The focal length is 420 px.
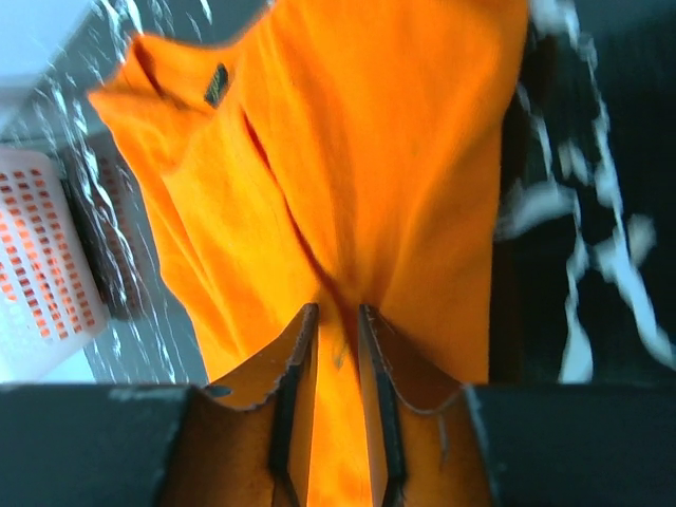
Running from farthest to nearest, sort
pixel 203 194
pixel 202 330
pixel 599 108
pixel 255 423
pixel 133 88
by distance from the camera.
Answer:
pixel 202 330, pixel 133 88, pixel 203 194, pixel 599 108, pixel 255 423

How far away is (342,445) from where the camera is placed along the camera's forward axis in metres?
0.16

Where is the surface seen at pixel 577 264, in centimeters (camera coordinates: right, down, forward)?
(5.6, 0.2, 9.8)

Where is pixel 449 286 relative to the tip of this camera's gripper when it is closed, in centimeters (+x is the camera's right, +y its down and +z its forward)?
(3.1, -1.1, -3.5)

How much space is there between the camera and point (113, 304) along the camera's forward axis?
0.42 meters

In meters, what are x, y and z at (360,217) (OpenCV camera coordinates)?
(0.006, -0.013, 0.129)

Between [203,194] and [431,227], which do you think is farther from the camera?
[203,194]

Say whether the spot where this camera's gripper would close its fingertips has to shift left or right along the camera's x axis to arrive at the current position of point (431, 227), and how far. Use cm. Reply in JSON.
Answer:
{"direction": "right", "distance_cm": 2.5}

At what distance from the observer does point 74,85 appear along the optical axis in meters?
0.30

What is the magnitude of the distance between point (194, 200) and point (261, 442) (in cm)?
13.1

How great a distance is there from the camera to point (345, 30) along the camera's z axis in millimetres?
111

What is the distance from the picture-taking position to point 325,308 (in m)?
0.15

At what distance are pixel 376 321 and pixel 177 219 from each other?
0.407 feet

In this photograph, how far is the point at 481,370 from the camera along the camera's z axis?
0.393ft

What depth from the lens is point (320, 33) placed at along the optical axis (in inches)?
4.55

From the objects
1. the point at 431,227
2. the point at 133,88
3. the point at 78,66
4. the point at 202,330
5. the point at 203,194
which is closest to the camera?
the point at 431,227

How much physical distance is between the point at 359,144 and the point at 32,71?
35.0cm

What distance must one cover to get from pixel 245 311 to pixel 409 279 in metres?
0.09

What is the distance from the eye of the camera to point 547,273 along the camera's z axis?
104 mm

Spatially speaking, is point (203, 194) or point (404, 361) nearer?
point (404, 361)

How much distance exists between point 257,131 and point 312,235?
0.04 meters

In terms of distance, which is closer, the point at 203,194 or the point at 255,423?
the point at 255,423

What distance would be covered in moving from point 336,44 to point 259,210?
0.07 m

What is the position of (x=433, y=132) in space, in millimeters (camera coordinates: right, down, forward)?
(23, -31, 103)

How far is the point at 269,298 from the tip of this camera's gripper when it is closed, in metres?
0.04

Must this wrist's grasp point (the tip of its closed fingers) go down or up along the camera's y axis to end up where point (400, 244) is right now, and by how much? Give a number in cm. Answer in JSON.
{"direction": "up", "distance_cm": 2.3}

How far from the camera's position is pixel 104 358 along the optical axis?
22.11 inches
